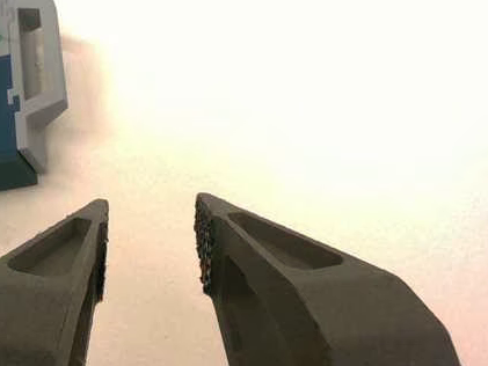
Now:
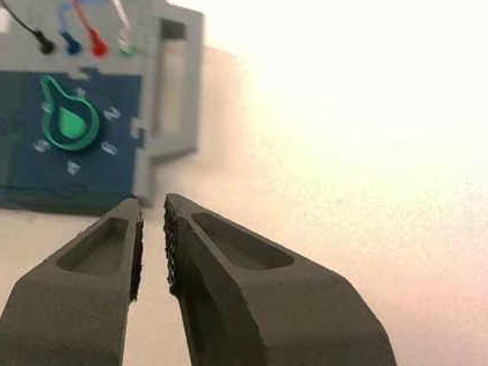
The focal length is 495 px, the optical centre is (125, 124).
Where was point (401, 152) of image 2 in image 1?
[352, 181]
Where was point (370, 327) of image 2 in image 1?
on the gripper
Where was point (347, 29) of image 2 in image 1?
[302, 71]
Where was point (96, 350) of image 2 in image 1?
on the gripper
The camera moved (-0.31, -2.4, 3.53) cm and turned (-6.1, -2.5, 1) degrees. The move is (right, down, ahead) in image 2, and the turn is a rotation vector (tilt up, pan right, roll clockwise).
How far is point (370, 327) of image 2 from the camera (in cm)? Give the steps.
Match in image 1: it moves with the camera, so can't triangulate
Depth ~ 7.1 cm
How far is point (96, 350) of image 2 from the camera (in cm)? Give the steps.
Match in image 1: it moves with the camera, so can't triangulate
Depth ~ 6.9 cm
